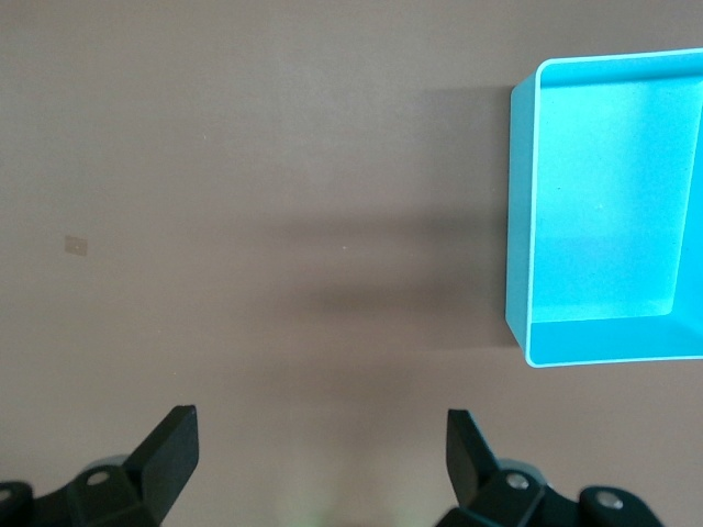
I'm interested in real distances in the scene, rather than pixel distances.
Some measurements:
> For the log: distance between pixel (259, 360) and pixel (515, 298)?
roughly 34.9 centimeters
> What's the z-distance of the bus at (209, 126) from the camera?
I don't see the bus anywhere in the frame.
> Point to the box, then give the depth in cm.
(522, 264), 47.6 centimeters
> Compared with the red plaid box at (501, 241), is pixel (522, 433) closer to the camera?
I can't spot any red plaid box.
